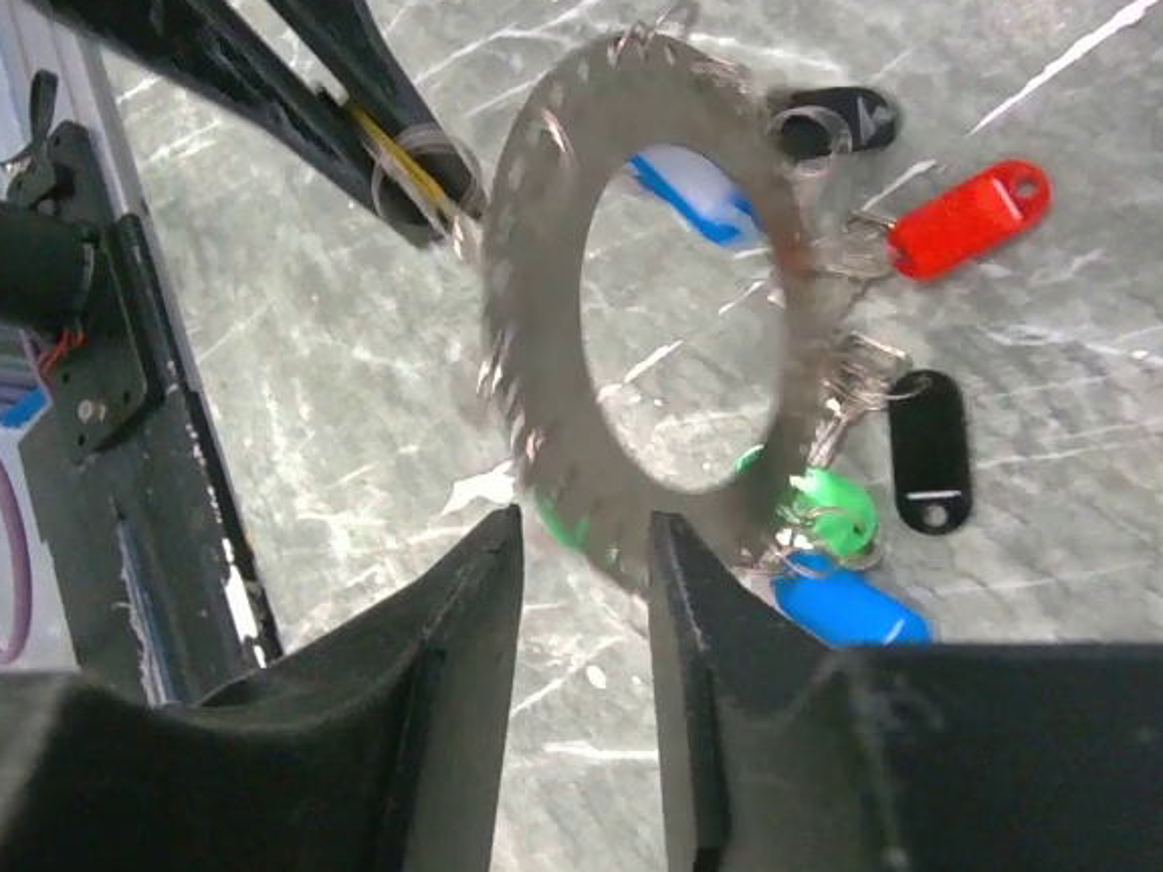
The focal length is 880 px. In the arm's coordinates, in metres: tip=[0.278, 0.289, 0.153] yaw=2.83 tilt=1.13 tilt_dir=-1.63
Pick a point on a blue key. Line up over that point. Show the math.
Blue key: pixel (847, 612)
Spot straight below the gripper: (807, 558)
Error right in the image ≈ 0.012 m
Error up in the image ≈ -0.015 m
Image right, in the arm's axes = (cos(yaw), sin(yaw)) = (cos(2.83), sin(2.83)) = (-0.952, 0.307)
Image up, in the arm's axes = (-sin(yaw), cos(yaw)) = (-0.307, -0.952)
Move = error right × image right + error up × image up = 0.012 × (-0.952, 0.307) + (-0.015) × (-0.307, -0.952) = (-0.007, 0.018) m
Goal = tip + move = (0.278, 0.289) + (-0.007, 0.018) = (0.271, 0.307) m
Length of the move = √((-0.007)² + 0.018²) = 0.019 m
Lined up to begin with (within 0.02 m)? 0.019 < 0.02, so yes
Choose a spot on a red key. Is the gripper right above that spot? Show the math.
Red key: pixel (988, 208)
Spot straight below the gripper: (807, 558)
Error right in the image ≈ 0.058 m
Error up in the image ≈ 0.098 m
Image right, in the arm's axes = (cos(yaw), sin(yaw)) = (cos(2.83), sin(2.83)) = (-0.952, 0.307)
Image up, in the arm's axes = (-sin(yaw), cos(yaw)) = (-0.307, -0.952)
Move = error right × image right + error up × image up = 0.058 × (-0.952, 0.307) + 0.098 × (-0.307, -0.952) = (-0.085, -0.075) m
Goal = tip + move = (0.278, 0.289) + (-0.085, -0.075) = (0.193, 0.214) m
Length of the move = √((-0.085)² + (-0.075)²) = 0.113 m
Lined up (within 0.02 m)? 0.113 ≥ 0.02, so no
